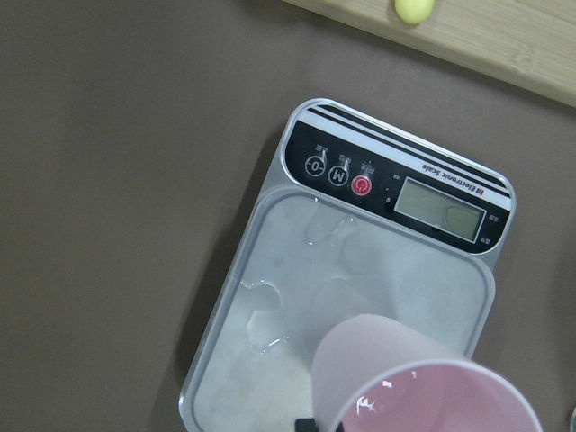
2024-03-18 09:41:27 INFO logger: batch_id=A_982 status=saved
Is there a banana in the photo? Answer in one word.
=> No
Find the distance between the surface at column 28, row 49 and the surface at column 532, row 124. I need it in inches. Answer in JSON.
=> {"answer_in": 12.3}
How much distance lies between the scale at column 397, row 193 and the surface at column 511, row 340, point to point? I need it in inches. Answer in JSON.
=> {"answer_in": 5.2}
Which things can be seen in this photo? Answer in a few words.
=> Electronic scale, pink cup, wooden board, small yellow object
What's the camera depth reading for the scale at column 397, row 193? I need it in inches. Answer in JSON.
=> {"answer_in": 9.6}
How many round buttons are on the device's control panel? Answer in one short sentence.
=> There are three round buttons on the panel.
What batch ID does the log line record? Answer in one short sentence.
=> The batch ID is A_982.
